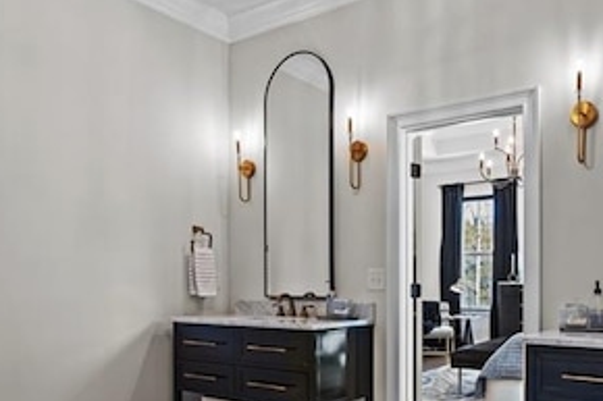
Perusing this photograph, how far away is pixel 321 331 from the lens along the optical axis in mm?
3115

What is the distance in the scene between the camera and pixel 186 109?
432cm

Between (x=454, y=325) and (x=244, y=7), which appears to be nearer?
(x=244, y=7)

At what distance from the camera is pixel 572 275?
103 inches

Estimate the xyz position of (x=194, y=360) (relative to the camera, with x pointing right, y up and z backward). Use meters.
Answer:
(-0.63, -1.00, -3.70)

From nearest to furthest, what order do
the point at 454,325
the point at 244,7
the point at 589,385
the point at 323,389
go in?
1. the point at 589,385
2. the point at 323,389
3. the point at 244,7
4. the point at 454,325

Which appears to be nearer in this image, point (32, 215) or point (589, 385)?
point (589, 385)

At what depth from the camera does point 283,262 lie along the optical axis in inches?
158

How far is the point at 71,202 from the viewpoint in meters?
3.70

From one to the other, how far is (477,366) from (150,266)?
2.76 metres

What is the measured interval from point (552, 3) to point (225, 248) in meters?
2.71

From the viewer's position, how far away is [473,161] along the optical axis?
7.67 meters

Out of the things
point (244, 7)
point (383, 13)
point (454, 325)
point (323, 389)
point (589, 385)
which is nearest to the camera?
point (589, 385)

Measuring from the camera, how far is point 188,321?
3.76 meters

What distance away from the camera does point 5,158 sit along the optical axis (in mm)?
3476

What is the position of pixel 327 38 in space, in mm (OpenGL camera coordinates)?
(210, 1012, -3974)

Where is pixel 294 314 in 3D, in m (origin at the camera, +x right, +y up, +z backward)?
(-0.03, -0.76, -3.84)

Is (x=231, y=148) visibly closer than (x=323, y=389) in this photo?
No

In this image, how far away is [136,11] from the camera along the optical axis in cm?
414

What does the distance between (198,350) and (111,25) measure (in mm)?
2003

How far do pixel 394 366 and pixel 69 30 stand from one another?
264cm

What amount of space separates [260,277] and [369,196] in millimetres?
1053

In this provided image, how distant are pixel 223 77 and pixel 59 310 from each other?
1961 millimetres
